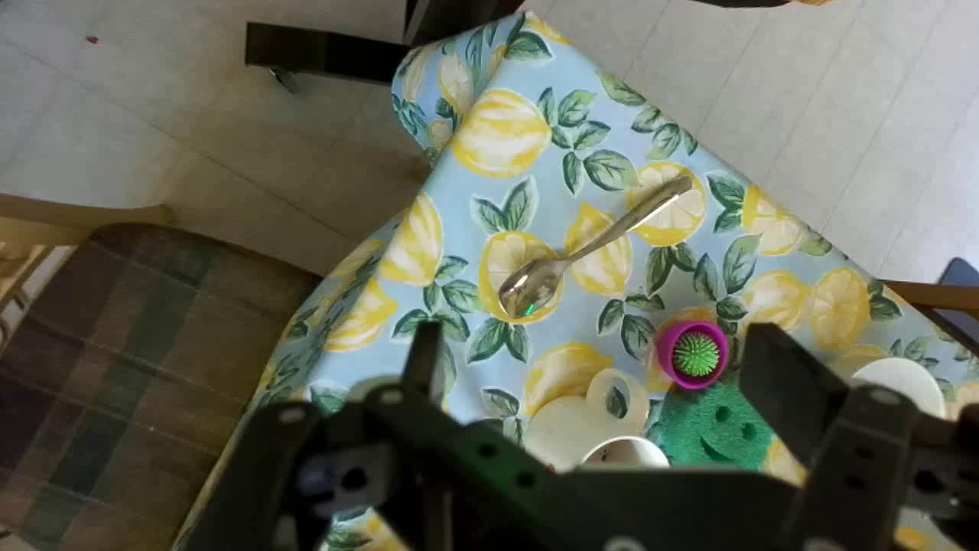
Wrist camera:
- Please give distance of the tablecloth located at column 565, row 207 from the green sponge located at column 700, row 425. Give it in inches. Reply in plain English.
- Going straight from the tablecloth located at column 565, row 207 to the green sponge located at column 700, row 425 covers 8.6 inches.
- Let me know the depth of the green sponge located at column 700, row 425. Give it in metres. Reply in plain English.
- The range from the camera to the green sponge located at column 700, row 425 is 0.481 metres.
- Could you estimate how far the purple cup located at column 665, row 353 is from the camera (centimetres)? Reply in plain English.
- The range from the camera to the purple cup located at column 665, row 353 is 48.2 centimetres.
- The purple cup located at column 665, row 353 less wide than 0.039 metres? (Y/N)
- N
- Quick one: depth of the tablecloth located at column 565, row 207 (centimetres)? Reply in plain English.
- In camera coordinates, the tablecloth located at column 565, row 207 has a depth of 47.2 centimetres.
